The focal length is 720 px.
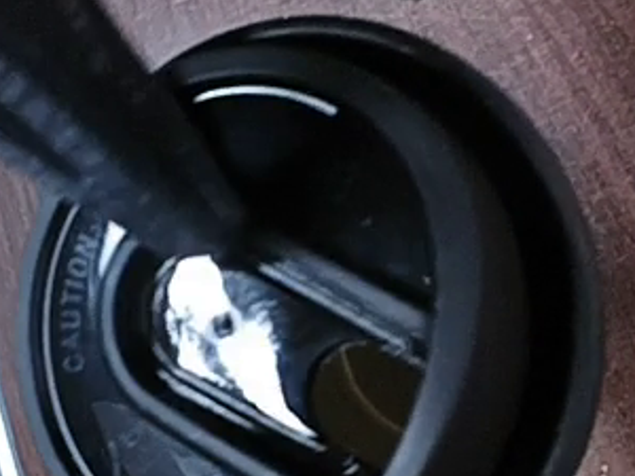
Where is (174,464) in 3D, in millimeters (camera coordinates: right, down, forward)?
(-18, 28, 85)

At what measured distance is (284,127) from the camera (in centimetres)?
8.8

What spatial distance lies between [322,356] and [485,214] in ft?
0.08

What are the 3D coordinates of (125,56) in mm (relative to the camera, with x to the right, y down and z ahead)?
(-17, -17, 64)

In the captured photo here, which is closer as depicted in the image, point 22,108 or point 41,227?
point 22,108

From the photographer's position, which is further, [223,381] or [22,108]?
[223,381]

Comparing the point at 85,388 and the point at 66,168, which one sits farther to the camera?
the point at 85,388

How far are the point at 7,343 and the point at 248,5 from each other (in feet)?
0.52

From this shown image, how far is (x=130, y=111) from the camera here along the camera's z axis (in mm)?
66

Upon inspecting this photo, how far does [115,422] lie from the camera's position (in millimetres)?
90

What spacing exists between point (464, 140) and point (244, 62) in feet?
0.10

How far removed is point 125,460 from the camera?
3.49 inches

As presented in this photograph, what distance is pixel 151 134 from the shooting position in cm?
6.8

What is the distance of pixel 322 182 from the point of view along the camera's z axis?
0.278ft

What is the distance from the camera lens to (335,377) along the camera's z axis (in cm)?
8.1

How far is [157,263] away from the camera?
0.09 metres

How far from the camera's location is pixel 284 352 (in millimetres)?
84

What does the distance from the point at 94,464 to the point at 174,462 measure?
0.01 metres

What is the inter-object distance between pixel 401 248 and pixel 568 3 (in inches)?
5.79

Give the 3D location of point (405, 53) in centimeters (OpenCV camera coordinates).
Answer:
(1.1, -2.4, 9.1)
